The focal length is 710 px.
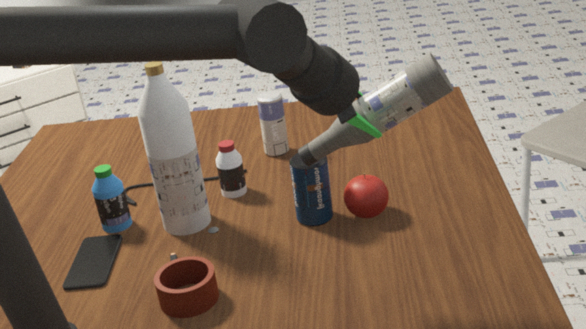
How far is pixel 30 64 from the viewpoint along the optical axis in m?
0.692

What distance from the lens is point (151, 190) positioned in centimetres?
144.3

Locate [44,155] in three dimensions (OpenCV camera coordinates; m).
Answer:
(-0.581, -0.022, 1.662)

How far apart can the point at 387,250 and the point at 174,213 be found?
380 mm

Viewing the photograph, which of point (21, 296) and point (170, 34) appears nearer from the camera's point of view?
point (170, 34)

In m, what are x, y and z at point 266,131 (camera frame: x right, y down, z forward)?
(-0.055, -0.069, 1.487)

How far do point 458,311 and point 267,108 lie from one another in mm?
623

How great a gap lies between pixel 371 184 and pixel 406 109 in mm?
286

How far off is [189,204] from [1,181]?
1.820ft

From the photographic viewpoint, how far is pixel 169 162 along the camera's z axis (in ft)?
3.971

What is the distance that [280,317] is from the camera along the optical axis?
1.046 m

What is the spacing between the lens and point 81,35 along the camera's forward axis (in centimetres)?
68.1

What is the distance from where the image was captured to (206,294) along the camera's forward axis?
3.510 feet

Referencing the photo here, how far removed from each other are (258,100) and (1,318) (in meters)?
0.641

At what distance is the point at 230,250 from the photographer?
3.997 feet

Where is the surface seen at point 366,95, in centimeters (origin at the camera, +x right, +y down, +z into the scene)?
(10.2, -9.5, 98.2)

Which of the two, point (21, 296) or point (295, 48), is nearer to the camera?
point (295, 48)

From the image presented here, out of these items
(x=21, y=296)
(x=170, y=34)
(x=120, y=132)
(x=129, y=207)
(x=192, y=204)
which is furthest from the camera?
(x=120, y=132)

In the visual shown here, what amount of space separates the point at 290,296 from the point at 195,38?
1.670 ft

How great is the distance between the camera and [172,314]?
1071 mm

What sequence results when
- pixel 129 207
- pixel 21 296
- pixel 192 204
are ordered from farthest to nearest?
pixel 129 207 → pixel 192 204 → pixel 21 296

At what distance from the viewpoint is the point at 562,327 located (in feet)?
3.152
